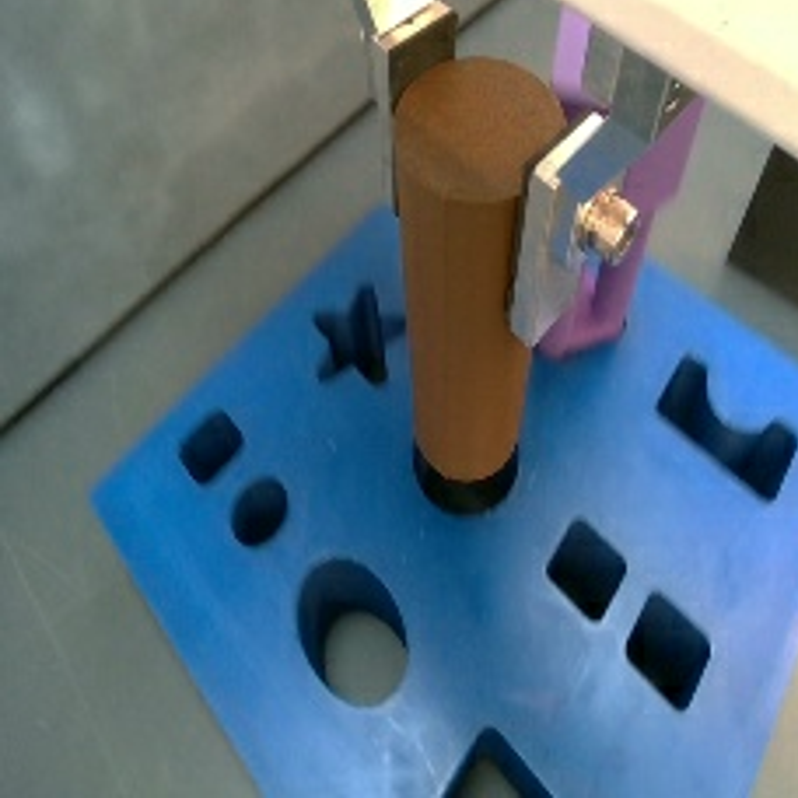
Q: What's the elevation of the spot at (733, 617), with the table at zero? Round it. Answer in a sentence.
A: It's 5 cm up.
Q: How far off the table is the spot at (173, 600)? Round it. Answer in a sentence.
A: It's 5 cm up.
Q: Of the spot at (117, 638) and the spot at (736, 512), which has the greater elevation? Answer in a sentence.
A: It's the spot at (736, 512).
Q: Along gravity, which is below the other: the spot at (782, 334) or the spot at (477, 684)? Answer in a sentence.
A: The spot at (782, 334) is lower.
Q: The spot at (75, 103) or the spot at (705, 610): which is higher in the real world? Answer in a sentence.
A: The spot at (75, 103) is higher.
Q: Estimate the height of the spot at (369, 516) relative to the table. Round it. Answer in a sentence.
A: Its height is 5 cm.
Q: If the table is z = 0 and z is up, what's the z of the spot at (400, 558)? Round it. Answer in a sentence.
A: Its height is 5 cm.
